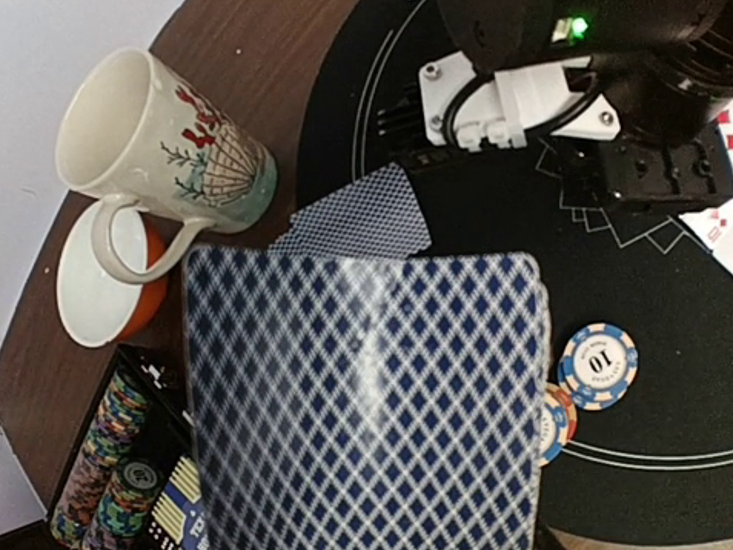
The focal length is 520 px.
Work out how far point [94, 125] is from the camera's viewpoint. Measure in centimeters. 29.5 centimeters
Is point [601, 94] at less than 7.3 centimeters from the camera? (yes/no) no
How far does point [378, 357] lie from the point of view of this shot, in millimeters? 70 millimeters
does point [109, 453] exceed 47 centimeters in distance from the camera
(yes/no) no
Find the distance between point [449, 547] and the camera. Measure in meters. 0.070 meters
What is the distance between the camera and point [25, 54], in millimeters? 395 millimeters
